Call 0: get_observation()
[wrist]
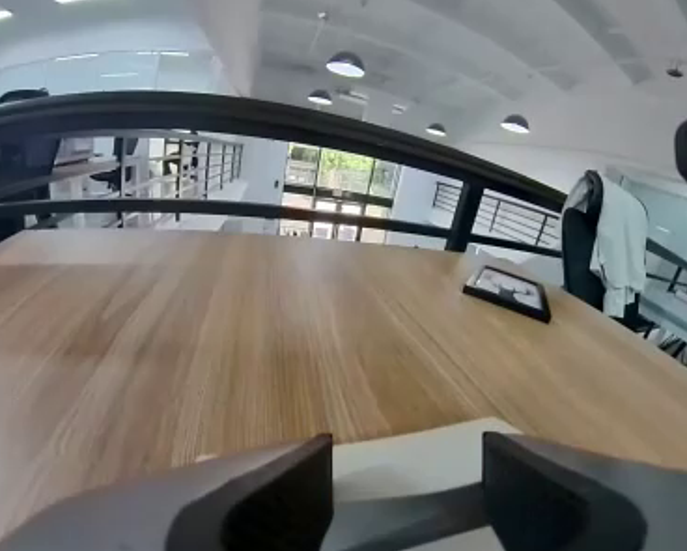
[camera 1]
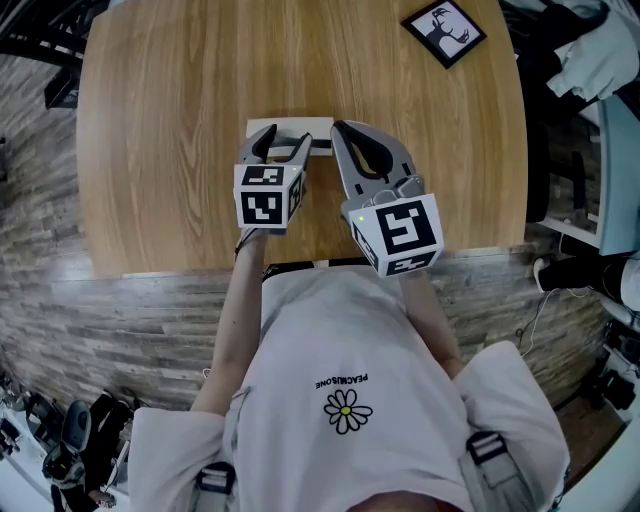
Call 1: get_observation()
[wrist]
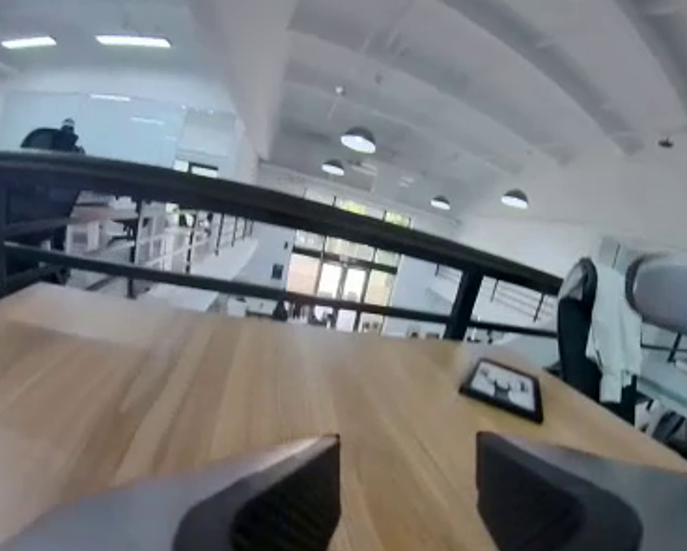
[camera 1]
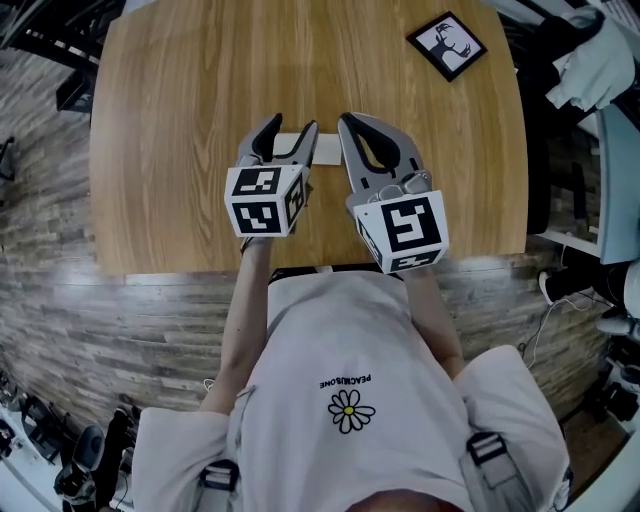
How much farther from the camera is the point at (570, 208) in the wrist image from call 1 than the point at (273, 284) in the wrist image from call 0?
377.1 centimeters
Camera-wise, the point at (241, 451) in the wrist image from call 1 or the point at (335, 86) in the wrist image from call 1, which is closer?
The point at (241, 451) in the wrist image from call 1
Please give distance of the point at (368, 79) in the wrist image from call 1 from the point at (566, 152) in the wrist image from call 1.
373.2 centimeters
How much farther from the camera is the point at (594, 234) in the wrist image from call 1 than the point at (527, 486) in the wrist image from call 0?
363.7 centimeters
